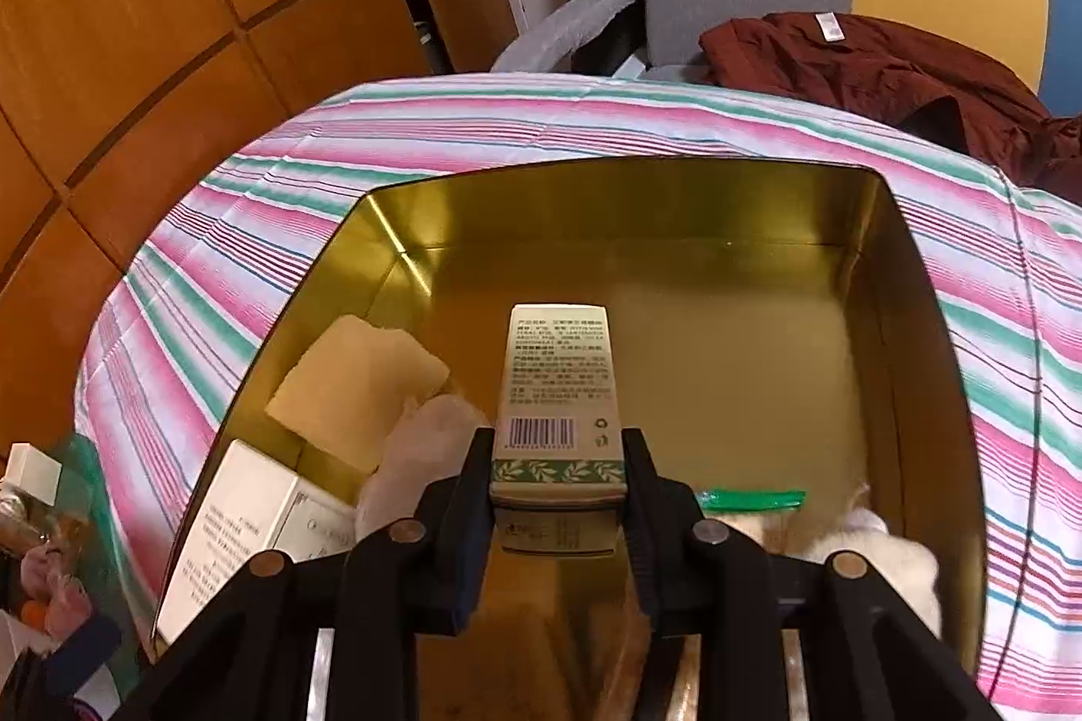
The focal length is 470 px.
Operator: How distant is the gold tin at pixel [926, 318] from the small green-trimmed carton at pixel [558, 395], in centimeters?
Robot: 13.3
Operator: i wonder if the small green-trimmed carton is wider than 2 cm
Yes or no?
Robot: yes
